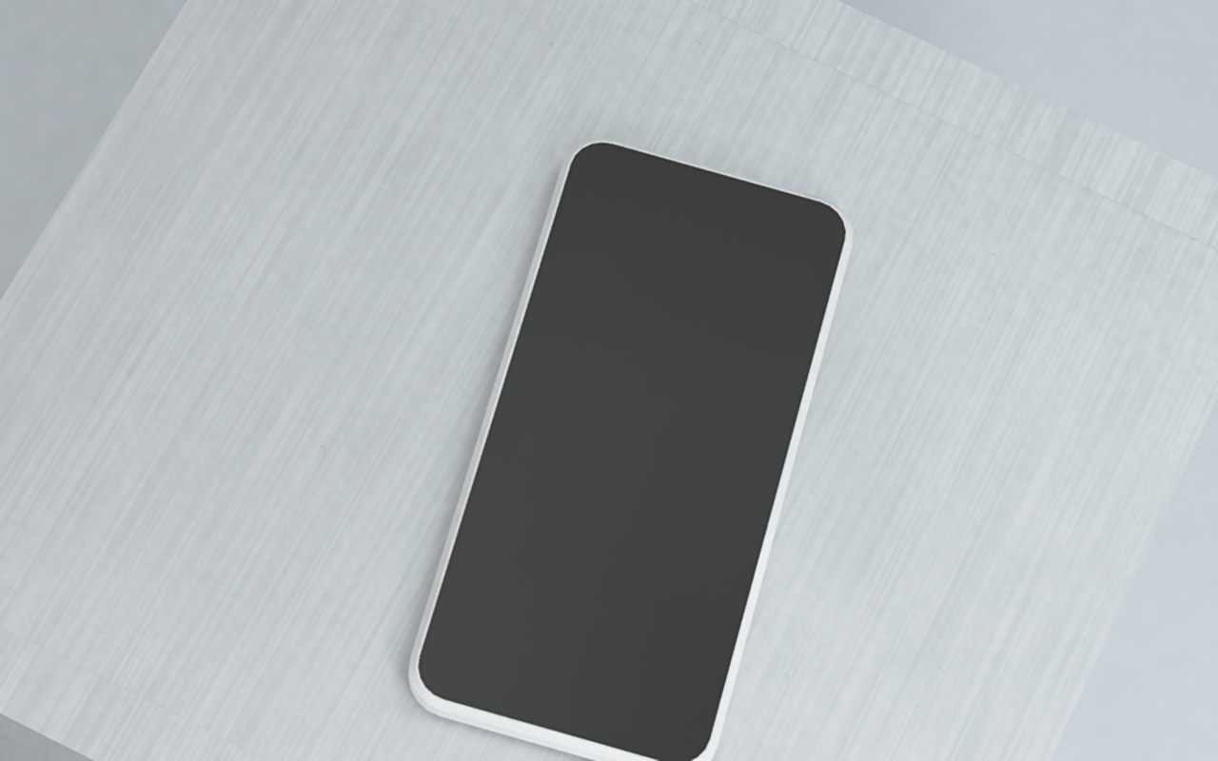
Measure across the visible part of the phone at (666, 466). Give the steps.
Real size ≈ 7.3 cm
Edges: (484, 416), (783, 499)
Size in the image = sqrt((783 - 484)^2 + (499 - 416)^2) = 310 px
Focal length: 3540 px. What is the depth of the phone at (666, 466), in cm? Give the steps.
Depth = focal length * real size / size in the image = 3540 * 7.3 / 310 = 83.4 cm
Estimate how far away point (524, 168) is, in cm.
86.7
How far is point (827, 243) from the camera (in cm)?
85.7
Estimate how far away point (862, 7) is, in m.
1.260
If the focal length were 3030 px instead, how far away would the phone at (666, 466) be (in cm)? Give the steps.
Depth = focal length * real size / size in the image = 3030 * 7.3 / 310 = 71.4 cm
